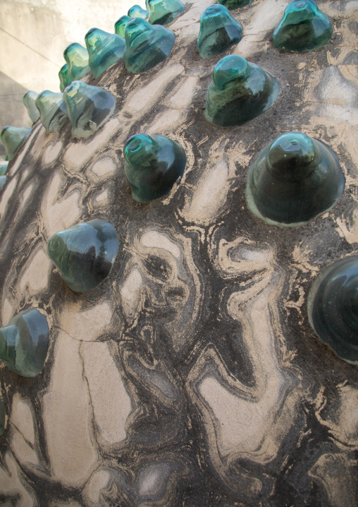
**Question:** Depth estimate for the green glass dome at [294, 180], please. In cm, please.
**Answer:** roughly 79.4 cm

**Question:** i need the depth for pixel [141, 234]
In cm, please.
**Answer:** roughly 92.4 cm

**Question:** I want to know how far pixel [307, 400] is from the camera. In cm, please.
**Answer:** roughly 76.9 cm

